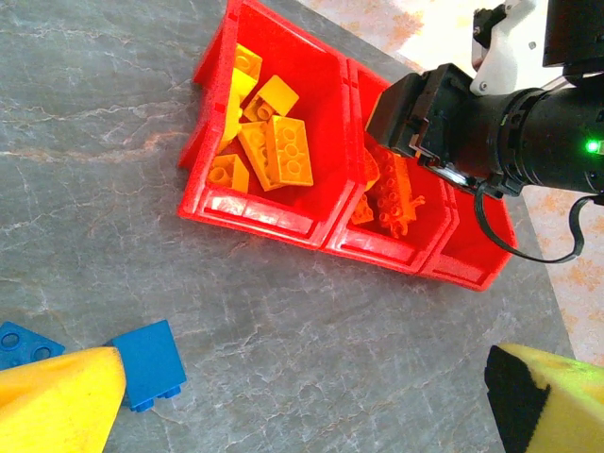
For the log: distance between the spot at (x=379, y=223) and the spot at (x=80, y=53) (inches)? 12.2
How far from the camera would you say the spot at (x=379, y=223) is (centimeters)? 40.2
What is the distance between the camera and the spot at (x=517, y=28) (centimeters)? 25.5
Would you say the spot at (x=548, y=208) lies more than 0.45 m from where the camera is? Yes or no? Yes
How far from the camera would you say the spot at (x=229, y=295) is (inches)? 11.1
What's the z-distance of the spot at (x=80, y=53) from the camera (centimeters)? 28.3
